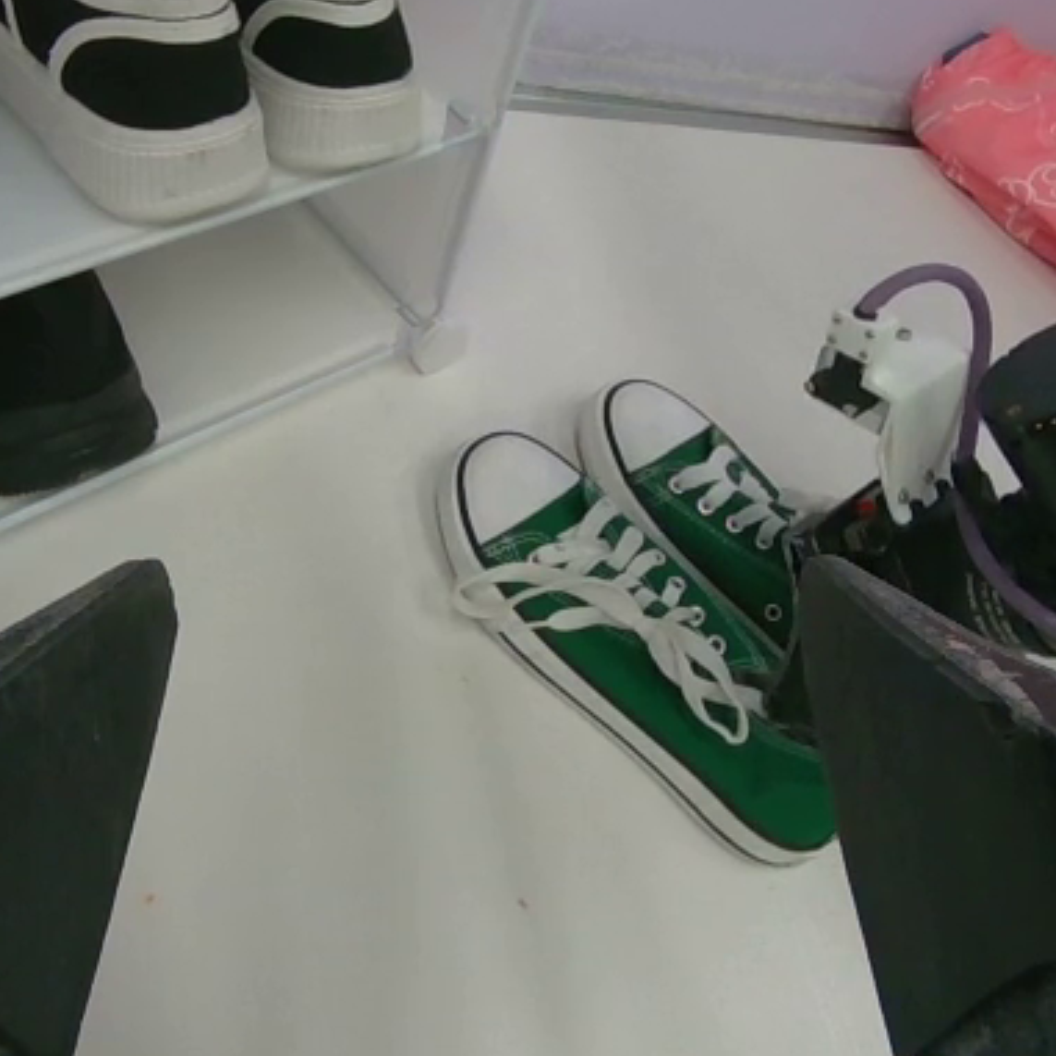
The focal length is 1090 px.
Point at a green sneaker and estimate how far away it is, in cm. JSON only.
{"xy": [564, 580], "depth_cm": 51.1}
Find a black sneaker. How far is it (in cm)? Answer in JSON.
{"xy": [101, 29], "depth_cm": 38.7}
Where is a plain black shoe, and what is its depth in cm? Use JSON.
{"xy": [31, 389], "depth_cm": 45.9}
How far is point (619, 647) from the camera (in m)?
0.506
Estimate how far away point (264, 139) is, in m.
0.441
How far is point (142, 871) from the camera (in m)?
0.427
